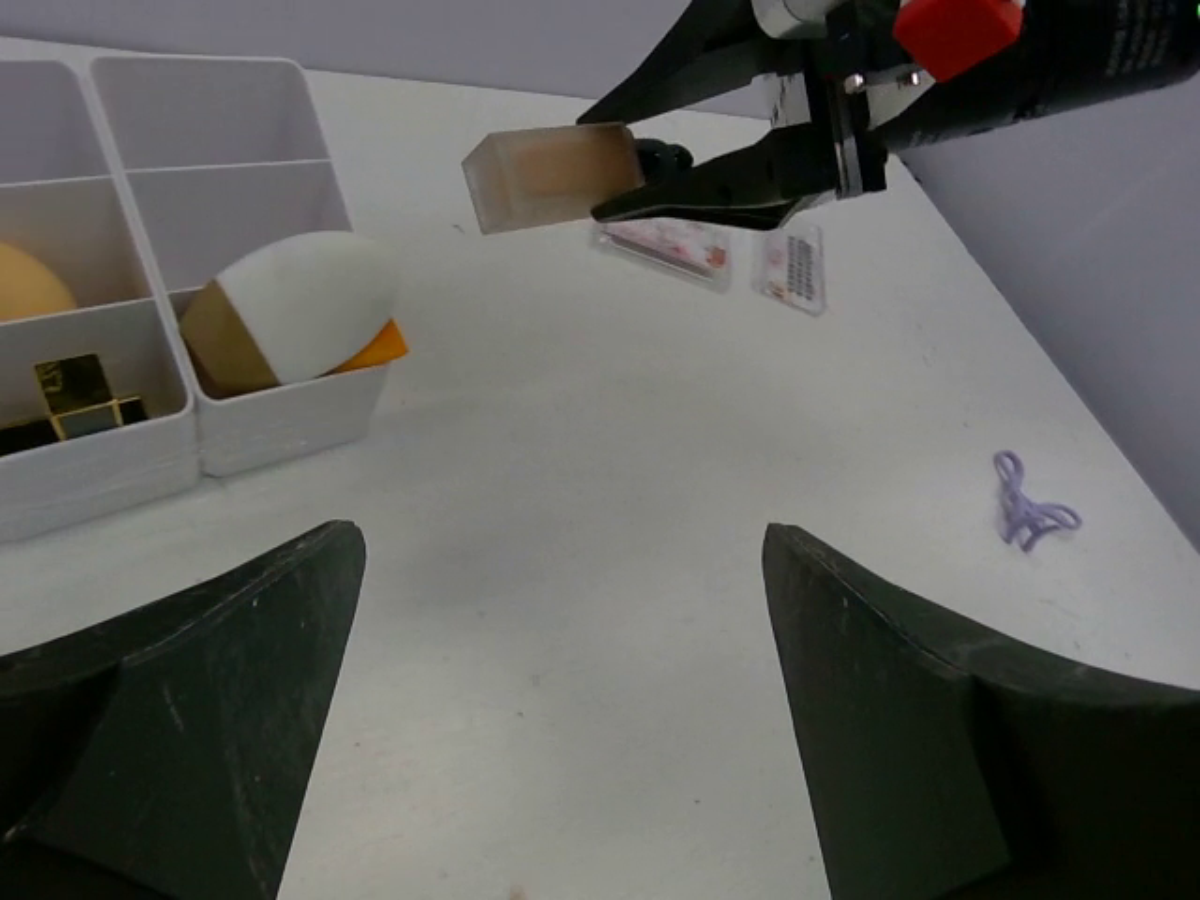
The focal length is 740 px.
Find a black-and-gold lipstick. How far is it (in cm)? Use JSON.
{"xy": [77, 385], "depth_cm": 28.3}
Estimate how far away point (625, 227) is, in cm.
58.9
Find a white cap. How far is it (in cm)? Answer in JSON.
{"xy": [289, 310], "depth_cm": 32.9}
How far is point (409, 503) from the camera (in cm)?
41.3
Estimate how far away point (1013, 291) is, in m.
0.841
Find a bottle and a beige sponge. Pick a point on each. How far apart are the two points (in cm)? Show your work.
Bottle: at (555, 173), depth ≈ 29.8 cm
Beige sponge: at (29, 282), depth ≈ 30.9 cm
Offset across the image ≈ 22.8 cm
Depth offset = 30.9 - 29.8 = 1.1 cm
Distance = √(offset across the image² + depth offset²) = √(22.8² + 1.1²) = 22.8 cm
